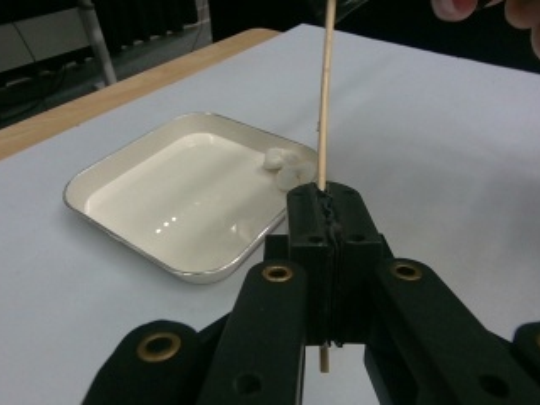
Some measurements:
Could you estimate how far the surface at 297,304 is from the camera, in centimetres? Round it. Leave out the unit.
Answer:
6
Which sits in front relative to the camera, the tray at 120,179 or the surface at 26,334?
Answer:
surface at 26,334
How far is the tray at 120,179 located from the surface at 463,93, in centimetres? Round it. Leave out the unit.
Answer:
37
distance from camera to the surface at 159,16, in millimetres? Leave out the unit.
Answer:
2324
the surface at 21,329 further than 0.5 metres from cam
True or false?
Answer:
False.
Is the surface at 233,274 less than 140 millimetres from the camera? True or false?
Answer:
False.
